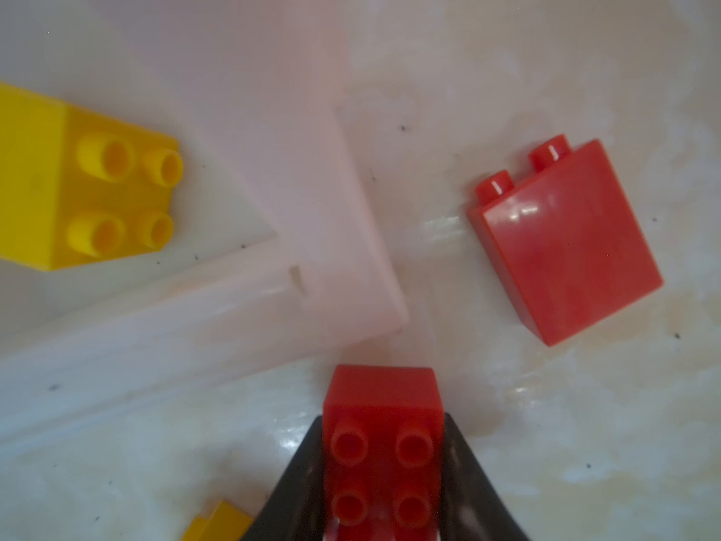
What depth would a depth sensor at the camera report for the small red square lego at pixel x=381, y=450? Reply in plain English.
Looks like 3.1 inches.

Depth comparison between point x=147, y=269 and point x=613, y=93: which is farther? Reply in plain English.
Probably point x=147, y=269.

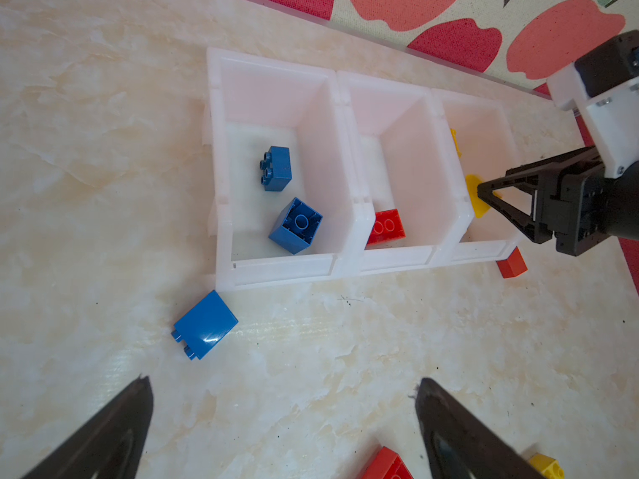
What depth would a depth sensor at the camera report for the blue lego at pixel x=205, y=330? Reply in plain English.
Looks like 8.3 inches.

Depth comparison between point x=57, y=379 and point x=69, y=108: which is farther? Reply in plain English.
Probably point x=69, y=108.

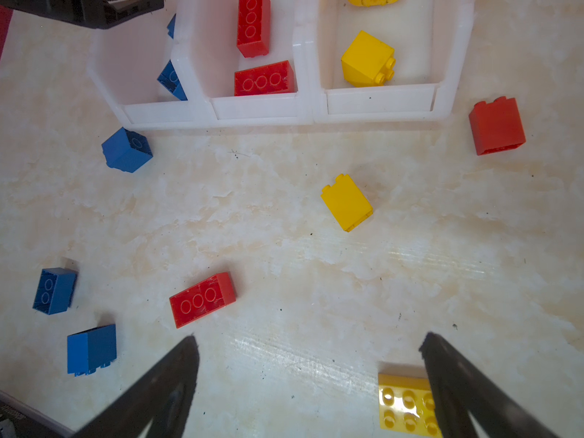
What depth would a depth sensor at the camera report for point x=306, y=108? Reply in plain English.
Looks like 9.0 inches.

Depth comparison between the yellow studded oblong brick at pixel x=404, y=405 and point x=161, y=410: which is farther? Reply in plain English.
Probably the yellow studded oblong brick at pixel x=404, y=405.

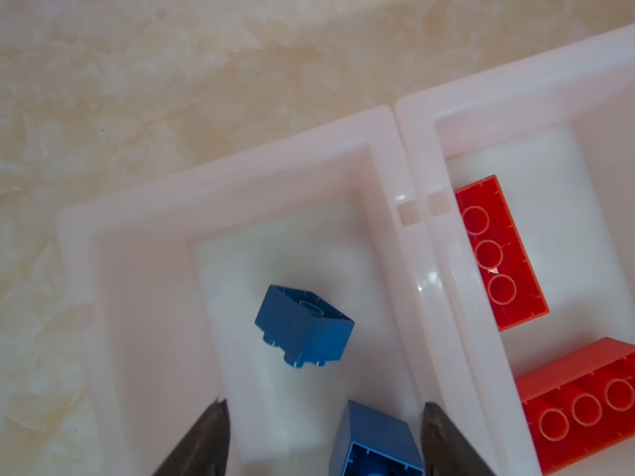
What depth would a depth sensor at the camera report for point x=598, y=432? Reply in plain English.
Looks like 6.0 inches.

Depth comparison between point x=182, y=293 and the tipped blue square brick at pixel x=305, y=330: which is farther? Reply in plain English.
Probably point x=182, y=293.

